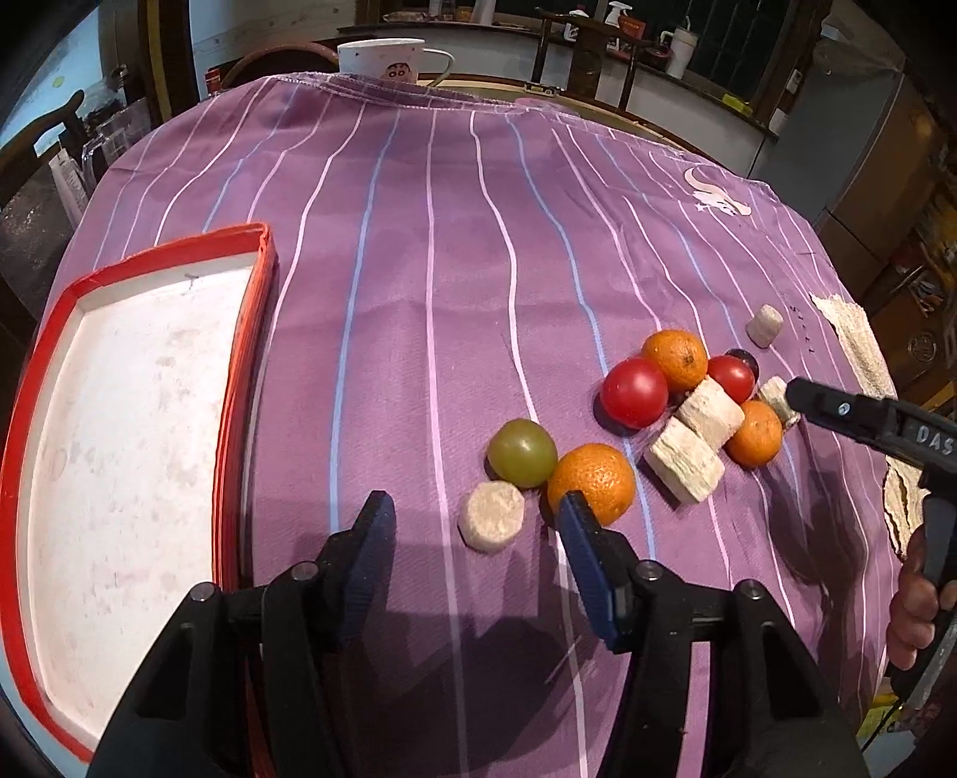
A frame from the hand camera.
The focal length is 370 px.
- If someone looked at this image through the back of the sheet, on which side of the smaller tomato at (729, 371) would they see the green fruit at (523, 455), left or right?
- Right
- Should I tell a person facing the camera to turn to their right from the smaller tomato at (729, 371) to find the green fruit at (523, 455)?
- Yes
